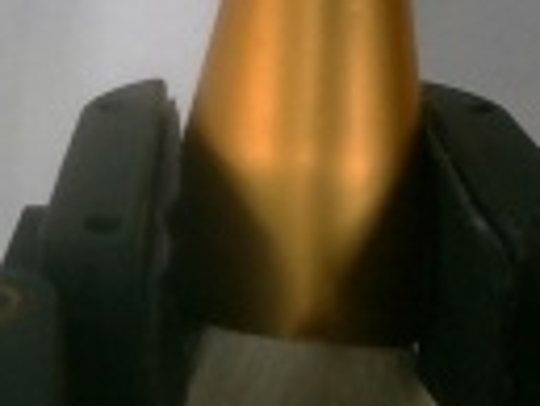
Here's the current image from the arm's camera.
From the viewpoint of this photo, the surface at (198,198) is 8.5 cm away.
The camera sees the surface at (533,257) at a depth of 7.1 cm.
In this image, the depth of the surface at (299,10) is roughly 8.1 cm.
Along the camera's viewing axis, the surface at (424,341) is 8.7 cm out.
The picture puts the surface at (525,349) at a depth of 7.3 cm.
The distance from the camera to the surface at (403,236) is 8.4 cm.
